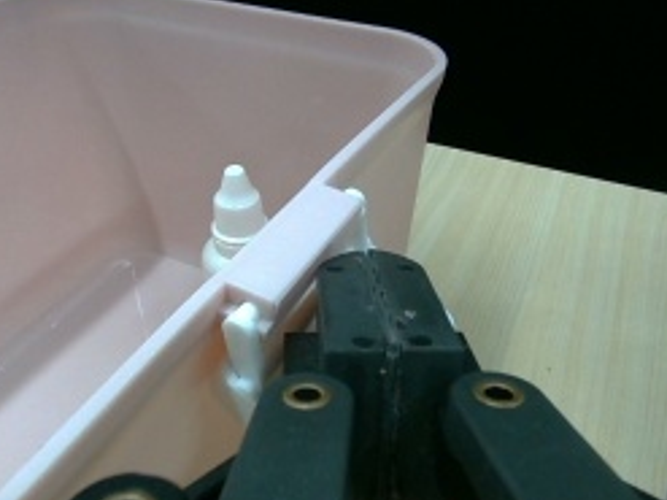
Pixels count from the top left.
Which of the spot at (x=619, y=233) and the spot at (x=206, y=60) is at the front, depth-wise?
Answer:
the spot at (x=206, y=60)
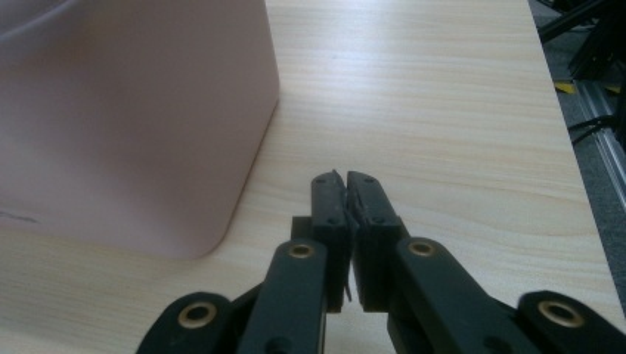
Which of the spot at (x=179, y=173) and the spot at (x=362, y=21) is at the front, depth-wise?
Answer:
the spot at (x=179, y=173)
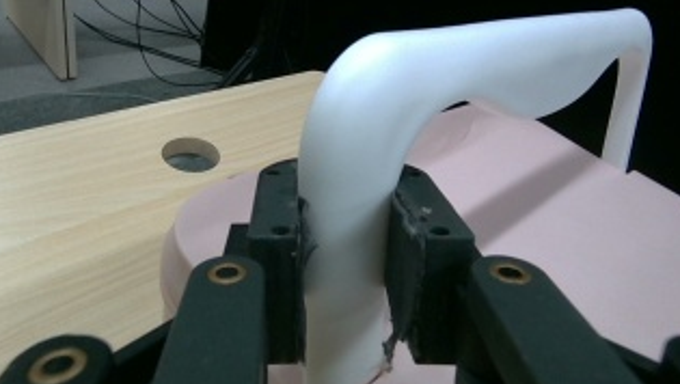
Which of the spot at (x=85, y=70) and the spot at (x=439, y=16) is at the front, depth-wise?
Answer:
the spot at (x=439, y=16)
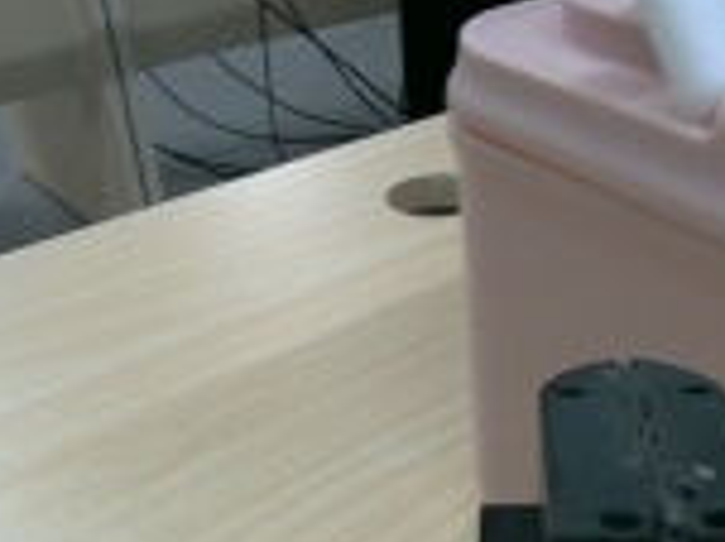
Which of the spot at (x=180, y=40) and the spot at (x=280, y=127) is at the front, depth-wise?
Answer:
the spot at (x=180, y=40)
